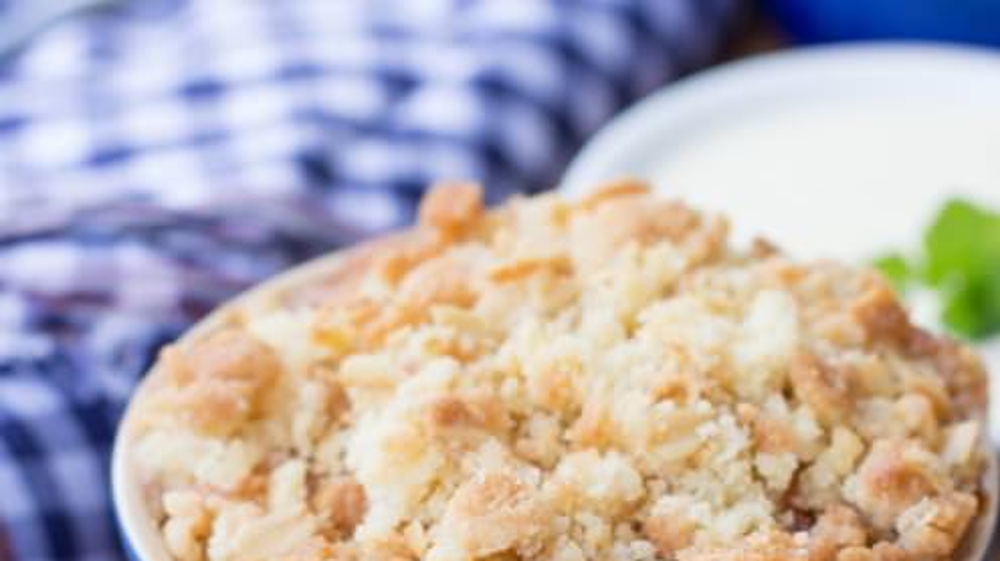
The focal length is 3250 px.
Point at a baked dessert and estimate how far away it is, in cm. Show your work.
Position in the image: (562, 461)
Edges: (138, 461), (980, 461)
Apparent span = 980 - 138 = 842 px
Physical span ≈ 9.1 cm
Depth = focal length × physical span / apparent span = 3250 × 9.1 / 842 = 35.1 cm
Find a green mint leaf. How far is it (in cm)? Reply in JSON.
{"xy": [968, 269], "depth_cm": 45.8}
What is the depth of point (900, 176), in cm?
50.6
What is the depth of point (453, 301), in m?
0.369
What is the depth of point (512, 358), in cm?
35.8
